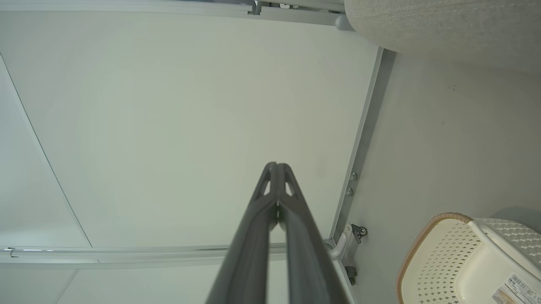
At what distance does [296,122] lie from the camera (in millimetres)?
746

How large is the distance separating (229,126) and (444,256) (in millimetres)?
680

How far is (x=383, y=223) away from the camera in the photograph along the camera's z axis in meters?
0.74

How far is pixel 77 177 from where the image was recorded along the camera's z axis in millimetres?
746

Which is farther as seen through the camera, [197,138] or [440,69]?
[197,138]

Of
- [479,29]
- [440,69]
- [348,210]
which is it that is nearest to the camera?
[479,29]

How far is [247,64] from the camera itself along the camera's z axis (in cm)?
64.0

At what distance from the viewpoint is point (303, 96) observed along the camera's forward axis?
699mm

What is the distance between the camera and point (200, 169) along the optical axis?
0.82 m

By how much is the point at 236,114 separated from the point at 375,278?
0.81 m

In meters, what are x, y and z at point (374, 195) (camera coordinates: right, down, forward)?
(0.409, 0.175, 0.808)

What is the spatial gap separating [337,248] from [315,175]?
366 mm

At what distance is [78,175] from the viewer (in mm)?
742

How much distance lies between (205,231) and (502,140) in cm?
105.2

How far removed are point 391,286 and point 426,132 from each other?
529 mm

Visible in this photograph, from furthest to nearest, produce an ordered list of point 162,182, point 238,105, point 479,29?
point 162,182, point 238,105, point 479,29

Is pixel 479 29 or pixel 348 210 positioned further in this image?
pixel 348 210

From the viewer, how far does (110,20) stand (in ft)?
1.79

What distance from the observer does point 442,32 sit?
7.89 inches

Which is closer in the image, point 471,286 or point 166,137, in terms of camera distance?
point 471,286

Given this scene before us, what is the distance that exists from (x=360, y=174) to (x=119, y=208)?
1046 mm

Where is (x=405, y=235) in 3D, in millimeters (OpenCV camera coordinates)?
(420, 263, 635)

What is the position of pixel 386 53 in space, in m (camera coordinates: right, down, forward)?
(0.365, -0.309, 0.643)
